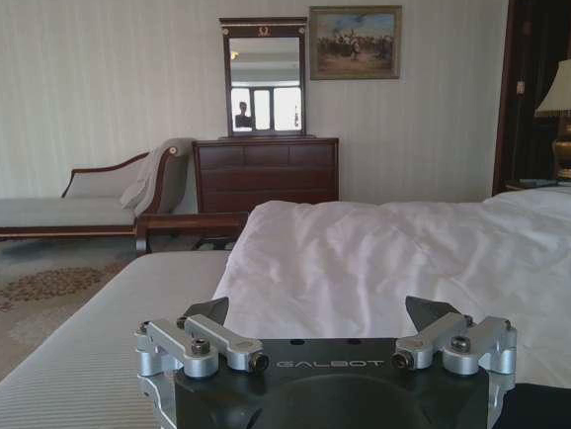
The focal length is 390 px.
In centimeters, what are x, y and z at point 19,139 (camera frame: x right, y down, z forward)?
(-236.5, -66.4, 351.1)

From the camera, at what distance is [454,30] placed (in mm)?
3401

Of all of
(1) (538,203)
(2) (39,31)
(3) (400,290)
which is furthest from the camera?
(2) (39,31)

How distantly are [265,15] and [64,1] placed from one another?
167.2cm

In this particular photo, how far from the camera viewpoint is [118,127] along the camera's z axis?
11.523 ft

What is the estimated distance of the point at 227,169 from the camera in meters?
3.128

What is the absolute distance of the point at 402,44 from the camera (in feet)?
11.228

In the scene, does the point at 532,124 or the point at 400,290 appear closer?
the point at 400,290

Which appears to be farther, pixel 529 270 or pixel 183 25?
pixel 183 25

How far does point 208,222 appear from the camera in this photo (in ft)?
5.609

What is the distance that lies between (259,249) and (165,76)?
2.943m

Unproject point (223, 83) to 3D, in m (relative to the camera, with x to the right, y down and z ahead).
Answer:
(-0.543, -1.155, 3.452)

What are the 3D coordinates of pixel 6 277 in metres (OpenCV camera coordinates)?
(-1.867, 0.420, 2.644)

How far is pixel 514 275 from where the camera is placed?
80.9 cm

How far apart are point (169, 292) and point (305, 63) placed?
108.15 inches

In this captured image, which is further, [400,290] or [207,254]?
[207,254]

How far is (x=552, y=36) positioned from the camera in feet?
10.312

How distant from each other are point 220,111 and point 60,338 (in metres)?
2.818

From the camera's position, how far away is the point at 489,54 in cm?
344.7

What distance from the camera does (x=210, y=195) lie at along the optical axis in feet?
10.379

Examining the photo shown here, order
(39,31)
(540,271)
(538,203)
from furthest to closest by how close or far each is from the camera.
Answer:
(39,31) > (538,203) > (540,271)

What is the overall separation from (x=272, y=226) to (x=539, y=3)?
340.2 cm

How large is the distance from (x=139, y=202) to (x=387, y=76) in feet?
7.792
